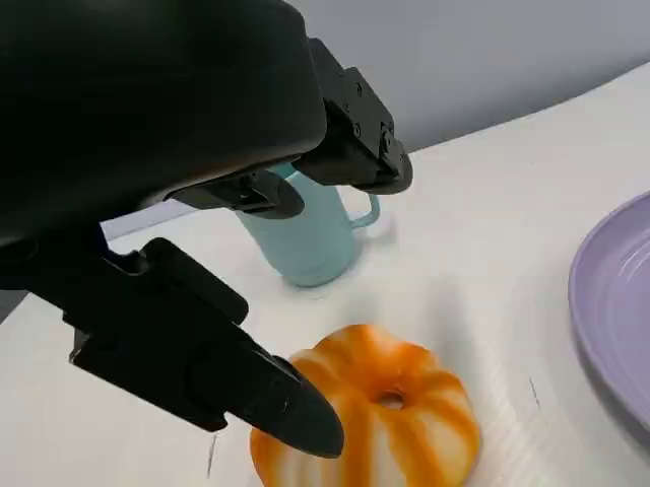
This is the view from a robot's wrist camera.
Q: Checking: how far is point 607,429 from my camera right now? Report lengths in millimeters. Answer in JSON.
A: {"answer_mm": 177}
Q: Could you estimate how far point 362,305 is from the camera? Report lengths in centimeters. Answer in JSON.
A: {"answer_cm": 29.0}
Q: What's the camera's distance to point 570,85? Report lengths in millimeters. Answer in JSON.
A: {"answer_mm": 411}
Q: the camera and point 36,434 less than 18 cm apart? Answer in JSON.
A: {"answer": false}
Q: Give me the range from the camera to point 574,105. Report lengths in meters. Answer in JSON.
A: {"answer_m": 0.397}
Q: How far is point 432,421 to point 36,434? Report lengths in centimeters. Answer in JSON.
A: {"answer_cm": 31.0}
